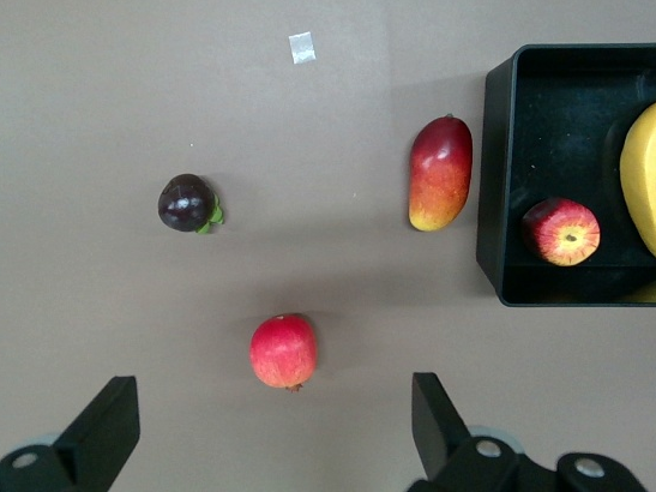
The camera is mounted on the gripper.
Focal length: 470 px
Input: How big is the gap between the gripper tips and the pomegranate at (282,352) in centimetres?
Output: 34.3 cm.
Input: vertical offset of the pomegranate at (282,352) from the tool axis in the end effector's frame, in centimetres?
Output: 11.9 cm down.
